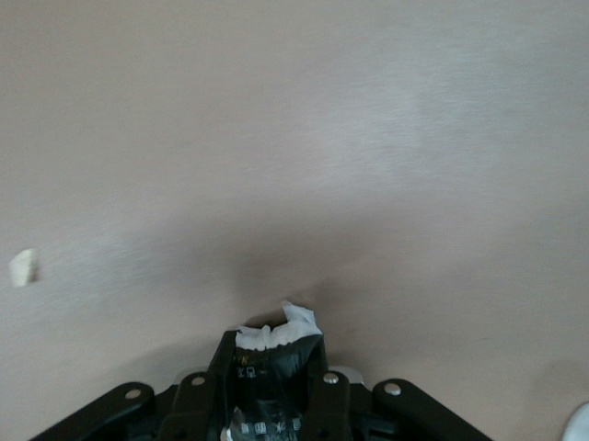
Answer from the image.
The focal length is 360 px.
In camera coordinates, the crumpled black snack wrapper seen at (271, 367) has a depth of 5 inches.
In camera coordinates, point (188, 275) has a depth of 6 inches.
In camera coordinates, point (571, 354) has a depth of 6 inches.
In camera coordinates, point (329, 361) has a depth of 6 inches.
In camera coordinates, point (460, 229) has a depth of 6 inches.
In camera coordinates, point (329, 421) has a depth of 3 inches.
